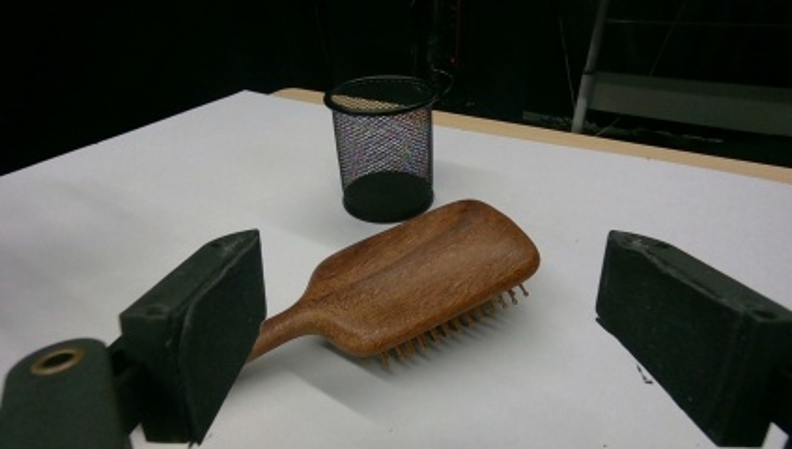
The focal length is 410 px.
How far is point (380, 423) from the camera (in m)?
0.200
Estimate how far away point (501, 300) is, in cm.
26.0
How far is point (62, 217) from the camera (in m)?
0.375
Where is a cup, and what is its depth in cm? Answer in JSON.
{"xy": [370, 158], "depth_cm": 30.8}
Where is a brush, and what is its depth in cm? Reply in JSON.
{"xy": [411, 285], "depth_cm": 21.5}
